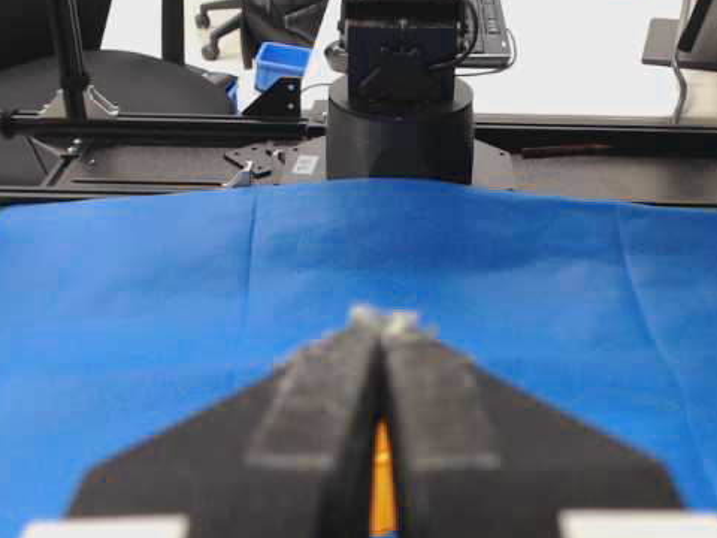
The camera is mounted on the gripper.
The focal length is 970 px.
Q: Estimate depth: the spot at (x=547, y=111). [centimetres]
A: 102.4 centimetres
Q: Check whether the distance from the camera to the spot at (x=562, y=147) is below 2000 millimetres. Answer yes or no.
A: Yes
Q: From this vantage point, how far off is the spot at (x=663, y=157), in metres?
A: 0.931 metres
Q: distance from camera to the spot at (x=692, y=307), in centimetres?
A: 68.2 centimetres
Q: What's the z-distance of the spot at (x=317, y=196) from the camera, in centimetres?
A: 76.3 centimetres
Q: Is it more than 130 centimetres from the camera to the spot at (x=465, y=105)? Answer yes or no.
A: No
